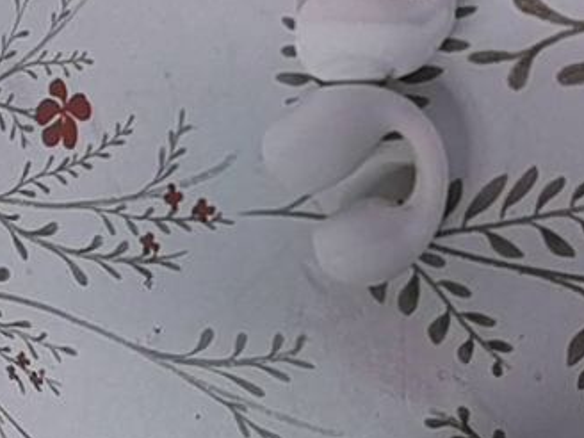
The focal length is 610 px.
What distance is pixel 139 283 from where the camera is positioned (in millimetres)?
108

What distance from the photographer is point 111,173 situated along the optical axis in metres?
0.108

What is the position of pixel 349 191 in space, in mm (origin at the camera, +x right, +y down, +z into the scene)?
(8, -4, 88)

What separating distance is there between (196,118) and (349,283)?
0.121 feet

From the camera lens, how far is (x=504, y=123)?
0.260ft

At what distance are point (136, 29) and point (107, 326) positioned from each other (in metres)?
0.055

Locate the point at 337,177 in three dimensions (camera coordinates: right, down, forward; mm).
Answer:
(6, -5, 79)

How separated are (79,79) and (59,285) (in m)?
0.041

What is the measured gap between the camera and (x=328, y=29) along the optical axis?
0.242ft

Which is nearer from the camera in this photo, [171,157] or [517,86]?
[517,86]

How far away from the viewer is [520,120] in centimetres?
7.8

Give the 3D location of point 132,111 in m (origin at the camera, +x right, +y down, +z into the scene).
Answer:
(-0.028, -0.019, 0.104)

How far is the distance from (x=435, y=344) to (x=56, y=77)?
8.6 cm

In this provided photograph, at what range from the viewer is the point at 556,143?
76 mm

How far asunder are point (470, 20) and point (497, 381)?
5.3cm

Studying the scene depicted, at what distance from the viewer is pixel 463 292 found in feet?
0.276

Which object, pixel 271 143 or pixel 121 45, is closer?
pixel 271 143

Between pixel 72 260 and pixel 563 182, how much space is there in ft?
0.294

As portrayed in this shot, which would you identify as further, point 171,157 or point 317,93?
point 171,157

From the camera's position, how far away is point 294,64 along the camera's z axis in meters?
0.091

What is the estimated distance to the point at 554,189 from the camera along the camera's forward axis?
0.077 metres
